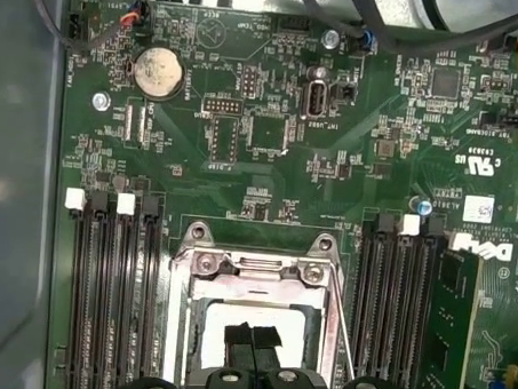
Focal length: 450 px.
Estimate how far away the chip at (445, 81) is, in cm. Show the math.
Actual size ≈ 1.3 cm
Edge pixels: (443, 98), (448, 68)
Apparent size = √((448 − 443)² + (98 − 68)²) = 30 px
Depth = focal length × actual size ÷ apparent size = 450 × 1.3 ÷ 30 = 19.5 cm
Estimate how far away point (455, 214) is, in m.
0.201
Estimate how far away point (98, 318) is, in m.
0.201
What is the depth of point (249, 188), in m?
0.199
